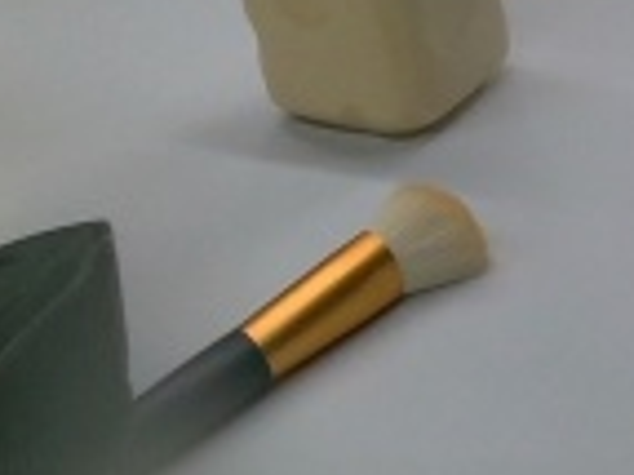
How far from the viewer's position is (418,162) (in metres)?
0.350

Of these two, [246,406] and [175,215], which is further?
[175,215]

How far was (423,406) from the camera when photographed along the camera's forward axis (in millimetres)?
246

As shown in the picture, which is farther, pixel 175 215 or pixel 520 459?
pixel 175 215

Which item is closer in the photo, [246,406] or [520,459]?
[520,459]

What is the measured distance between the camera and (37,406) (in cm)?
8.0

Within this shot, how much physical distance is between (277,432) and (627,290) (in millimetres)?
103

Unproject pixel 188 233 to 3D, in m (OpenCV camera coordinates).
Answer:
(-0.042, -0.002, 0.343)

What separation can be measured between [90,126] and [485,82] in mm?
171

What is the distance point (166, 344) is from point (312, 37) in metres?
0.125

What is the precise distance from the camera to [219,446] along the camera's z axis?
0.824ft

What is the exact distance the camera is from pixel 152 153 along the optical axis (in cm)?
40.1

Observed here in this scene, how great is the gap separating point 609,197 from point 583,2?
17.4cm

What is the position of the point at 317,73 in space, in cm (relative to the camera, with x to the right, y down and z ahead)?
(0.1, -6.1, 36.0)

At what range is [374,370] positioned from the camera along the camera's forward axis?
0.262 meters

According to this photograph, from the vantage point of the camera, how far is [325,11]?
339 mm

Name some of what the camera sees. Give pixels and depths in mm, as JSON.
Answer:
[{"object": "small brush", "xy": [330, 299], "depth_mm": 265}]

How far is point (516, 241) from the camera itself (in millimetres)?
296
